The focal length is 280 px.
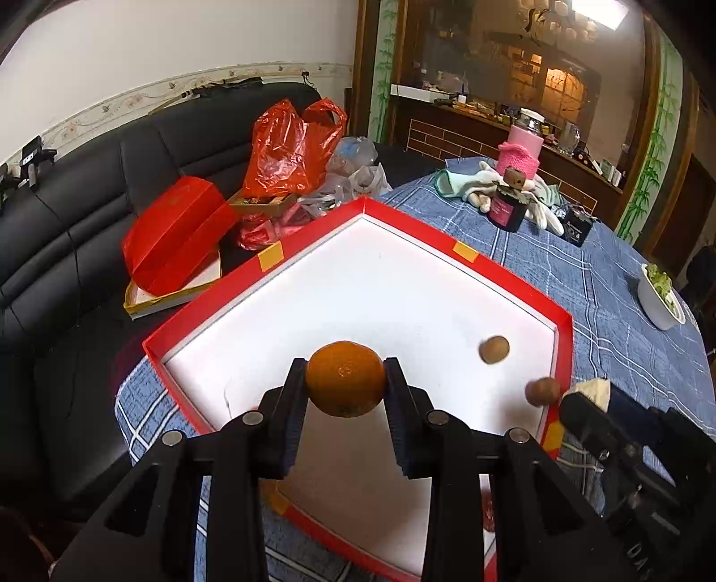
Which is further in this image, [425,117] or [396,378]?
[425,117]

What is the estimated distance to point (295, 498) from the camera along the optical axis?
0.401 ft

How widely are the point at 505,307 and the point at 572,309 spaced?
0.390 ft

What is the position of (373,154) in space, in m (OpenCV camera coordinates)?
(0.115, -0.565, 1.021)

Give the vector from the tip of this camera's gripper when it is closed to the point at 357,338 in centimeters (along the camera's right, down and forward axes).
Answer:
(1.0, -0.2, 7.1)

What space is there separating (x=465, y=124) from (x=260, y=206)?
3.185 feet

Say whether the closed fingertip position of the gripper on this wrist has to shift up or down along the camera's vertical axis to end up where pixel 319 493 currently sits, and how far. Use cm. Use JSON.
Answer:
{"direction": "down", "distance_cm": 7.8}

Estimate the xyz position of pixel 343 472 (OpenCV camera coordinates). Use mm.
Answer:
(-1, 103, 135)

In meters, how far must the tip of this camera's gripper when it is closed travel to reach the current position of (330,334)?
0.07

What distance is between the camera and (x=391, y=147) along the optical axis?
121.6 centimetres

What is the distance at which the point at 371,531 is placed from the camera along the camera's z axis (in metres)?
0.11

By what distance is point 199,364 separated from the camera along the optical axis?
0.17 m

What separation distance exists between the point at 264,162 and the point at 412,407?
2.627 feet

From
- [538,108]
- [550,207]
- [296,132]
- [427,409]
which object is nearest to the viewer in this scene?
[427,409]

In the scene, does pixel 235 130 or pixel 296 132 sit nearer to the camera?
pixel 296 132

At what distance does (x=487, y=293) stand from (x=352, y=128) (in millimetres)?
1577

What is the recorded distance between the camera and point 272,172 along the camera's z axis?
0.73m

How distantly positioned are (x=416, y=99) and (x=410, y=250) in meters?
1.19

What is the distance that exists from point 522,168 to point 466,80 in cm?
110.0

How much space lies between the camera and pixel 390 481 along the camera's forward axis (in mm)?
133

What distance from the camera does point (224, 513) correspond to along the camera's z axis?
0.04m

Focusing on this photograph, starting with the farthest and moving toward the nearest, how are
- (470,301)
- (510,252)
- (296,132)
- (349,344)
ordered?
(296,132) > (510,252) > (470,301) > (349,344)

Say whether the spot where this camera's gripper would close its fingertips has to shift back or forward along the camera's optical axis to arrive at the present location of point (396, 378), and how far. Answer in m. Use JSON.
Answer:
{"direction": "back", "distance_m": 0.027}

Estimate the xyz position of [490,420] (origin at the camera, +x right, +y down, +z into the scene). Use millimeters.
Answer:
(103, 90, 161)

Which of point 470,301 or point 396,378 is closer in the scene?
point 396,378

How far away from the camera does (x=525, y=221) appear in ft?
1.24

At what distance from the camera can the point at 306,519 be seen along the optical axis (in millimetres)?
106
